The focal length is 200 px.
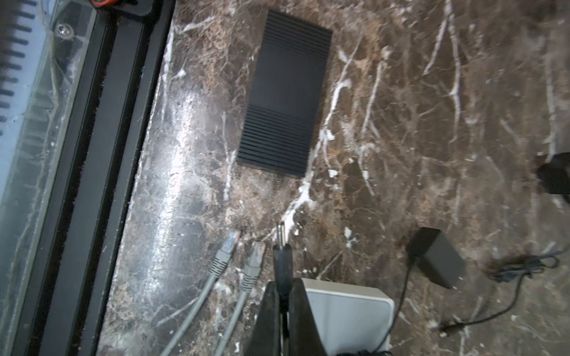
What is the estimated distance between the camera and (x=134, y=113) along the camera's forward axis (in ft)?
0.621

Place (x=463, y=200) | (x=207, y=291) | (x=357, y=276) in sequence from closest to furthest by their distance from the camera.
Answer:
(x=207, y=291) < (x=357, y=276) < (x=463, y=200)

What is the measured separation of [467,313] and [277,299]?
0.301 metres

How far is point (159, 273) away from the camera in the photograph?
7.29 inches

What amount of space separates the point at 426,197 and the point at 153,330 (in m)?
0.315

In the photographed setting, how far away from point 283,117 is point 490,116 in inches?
11.09

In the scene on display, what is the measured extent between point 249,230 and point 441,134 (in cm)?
25.4

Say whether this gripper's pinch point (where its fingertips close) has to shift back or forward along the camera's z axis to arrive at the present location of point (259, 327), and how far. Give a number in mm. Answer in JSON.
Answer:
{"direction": "back", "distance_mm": 28}

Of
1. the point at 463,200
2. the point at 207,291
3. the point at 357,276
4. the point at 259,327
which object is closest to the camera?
the point at 259,327

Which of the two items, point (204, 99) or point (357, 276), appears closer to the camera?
point (204, 99)

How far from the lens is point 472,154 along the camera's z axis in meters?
0.254

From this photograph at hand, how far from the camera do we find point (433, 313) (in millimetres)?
235

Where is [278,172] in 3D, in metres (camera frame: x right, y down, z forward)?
(-0.007, -0.003, 0.209)

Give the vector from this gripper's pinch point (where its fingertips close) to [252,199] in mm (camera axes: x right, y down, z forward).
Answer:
(-32, -28, 109)

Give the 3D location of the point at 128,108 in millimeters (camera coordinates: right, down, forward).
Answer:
(-148, -60, 188)

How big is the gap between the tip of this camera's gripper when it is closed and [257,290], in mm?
124

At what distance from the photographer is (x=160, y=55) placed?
195 millimetres

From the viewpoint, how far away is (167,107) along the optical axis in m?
0.193

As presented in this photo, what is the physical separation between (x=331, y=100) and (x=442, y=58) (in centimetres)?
16.1

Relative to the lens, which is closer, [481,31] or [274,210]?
[274,210]

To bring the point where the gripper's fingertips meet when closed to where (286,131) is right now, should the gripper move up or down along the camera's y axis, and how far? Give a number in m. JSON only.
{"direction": "up", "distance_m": 0.090}

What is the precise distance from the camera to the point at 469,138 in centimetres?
25.4

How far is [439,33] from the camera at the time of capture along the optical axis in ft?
0.825

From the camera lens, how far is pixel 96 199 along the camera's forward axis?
6.99 inches

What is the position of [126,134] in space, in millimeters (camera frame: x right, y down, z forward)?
(-149, -37, 187)

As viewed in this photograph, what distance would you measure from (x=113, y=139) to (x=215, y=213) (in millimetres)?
111

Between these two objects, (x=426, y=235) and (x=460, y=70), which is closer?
(x=426, y=235)
